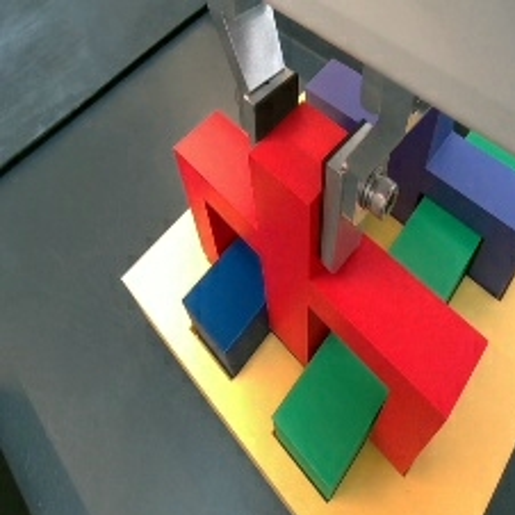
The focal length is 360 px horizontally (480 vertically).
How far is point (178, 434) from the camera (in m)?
0.251
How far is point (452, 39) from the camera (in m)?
0.061
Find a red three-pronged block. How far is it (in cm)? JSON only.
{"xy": [265, 192], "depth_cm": 14.3}
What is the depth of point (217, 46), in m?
0.427
